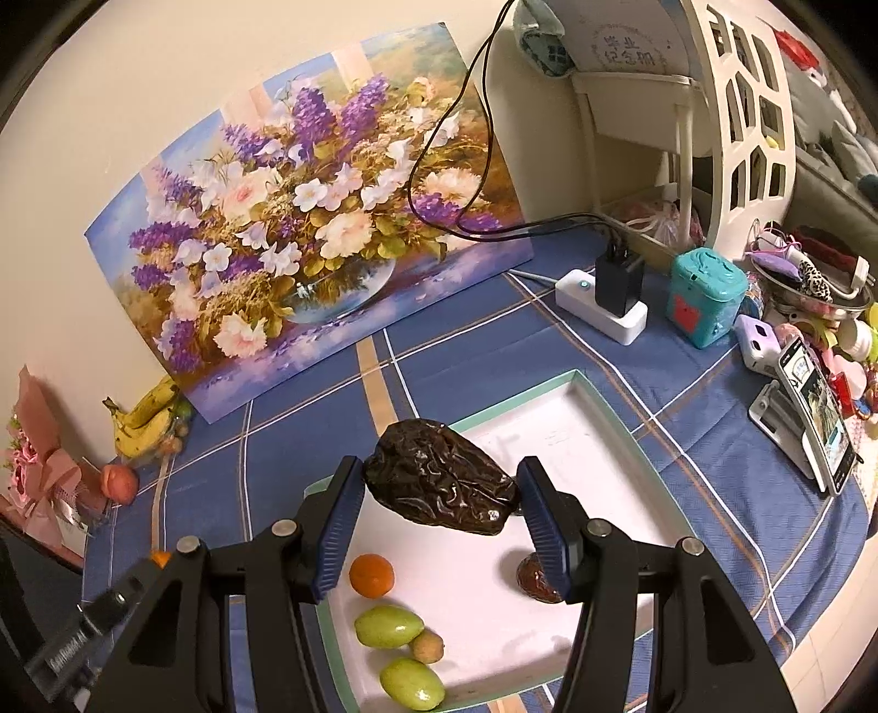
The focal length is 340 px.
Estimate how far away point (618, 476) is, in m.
0.247
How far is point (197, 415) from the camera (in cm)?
49.3
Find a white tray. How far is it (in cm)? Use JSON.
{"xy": [507, 642], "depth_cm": 19.0}
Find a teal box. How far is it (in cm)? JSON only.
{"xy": [708, 288], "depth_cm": 24.3}
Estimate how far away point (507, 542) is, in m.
0.244
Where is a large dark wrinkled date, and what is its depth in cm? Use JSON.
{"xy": [425, 471], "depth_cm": 10.7}
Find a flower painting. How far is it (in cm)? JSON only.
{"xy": [269, 238], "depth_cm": 36.2}
